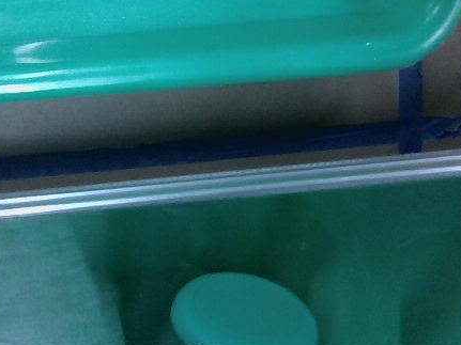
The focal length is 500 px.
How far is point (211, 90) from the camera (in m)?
0.201
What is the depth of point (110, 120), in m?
0.203
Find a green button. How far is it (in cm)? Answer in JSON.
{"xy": [246, 324], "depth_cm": 13.8}
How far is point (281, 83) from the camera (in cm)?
20.1
